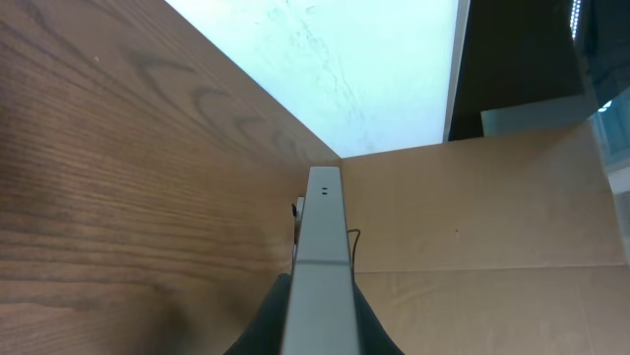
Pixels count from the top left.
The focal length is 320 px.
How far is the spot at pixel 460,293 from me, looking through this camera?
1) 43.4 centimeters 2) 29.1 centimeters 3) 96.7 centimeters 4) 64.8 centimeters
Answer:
3
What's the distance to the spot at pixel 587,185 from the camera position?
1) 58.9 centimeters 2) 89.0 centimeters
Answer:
2
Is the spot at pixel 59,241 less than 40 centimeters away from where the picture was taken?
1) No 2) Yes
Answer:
2
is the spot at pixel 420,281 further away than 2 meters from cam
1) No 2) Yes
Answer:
1
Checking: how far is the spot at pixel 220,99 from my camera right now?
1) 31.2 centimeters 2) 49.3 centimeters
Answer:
2
